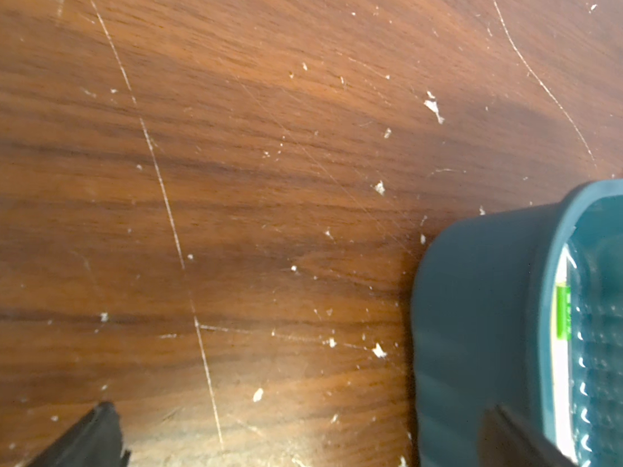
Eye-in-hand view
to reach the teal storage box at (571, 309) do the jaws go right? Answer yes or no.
Yes.
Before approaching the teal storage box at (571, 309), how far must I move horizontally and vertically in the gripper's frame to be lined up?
160mm to the right / 68mm down.
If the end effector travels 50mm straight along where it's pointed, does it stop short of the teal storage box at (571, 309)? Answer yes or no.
Yes.
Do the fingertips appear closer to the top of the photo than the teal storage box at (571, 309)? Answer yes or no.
No.
